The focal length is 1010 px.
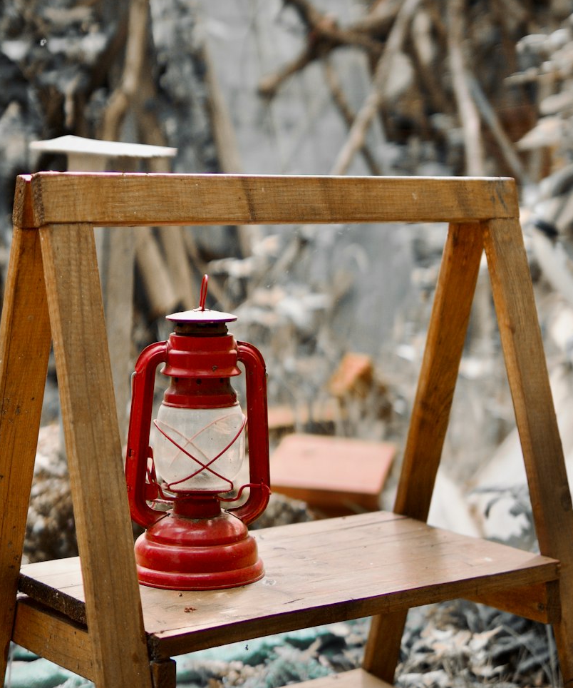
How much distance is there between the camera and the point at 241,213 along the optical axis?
1459 mm

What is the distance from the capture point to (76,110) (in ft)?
8.99

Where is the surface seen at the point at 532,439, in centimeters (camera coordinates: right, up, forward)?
(42, -16, 173)

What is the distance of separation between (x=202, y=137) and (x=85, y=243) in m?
1.77

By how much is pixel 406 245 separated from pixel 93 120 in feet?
3.80

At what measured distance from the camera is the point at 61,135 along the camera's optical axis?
2724 mm

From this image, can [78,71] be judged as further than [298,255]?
No

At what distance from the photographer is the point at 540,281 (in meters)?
3.20

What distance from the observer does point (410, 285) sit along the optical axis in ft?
11.1

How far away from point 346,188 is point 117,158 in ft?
2.80

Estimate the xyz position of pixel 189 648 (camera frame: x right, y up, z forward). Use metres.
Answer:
(-0.13, -0.40, 1.32)

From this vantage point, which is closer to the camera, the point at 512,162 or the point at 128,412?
the point at 128,412

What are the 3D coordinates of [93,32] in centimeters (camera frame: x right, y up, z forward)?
(-53, 85, 279)

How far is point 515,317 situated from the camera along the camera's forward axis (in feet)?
5.73

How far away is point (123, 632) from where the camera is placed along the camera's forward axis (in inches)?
51.2

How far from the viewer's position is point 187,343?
1.54 m

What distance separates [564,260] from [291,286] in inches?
33.7

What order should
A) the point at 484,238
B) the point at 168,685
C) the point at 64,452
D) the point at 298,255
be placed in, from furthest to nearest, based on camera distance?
the point at 298,255, the point at 64,452, the point at 484,238, the point at 168,685

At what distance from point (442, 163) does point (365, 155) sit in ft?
0.94

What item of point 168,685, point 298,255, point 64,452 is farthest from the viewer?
point 298,255

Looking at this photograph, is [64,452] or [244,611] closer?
[244,611]

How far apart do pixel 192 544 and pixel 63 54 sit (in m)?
1.68

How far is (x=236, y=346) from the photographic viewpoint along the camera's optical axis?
5.24 feet
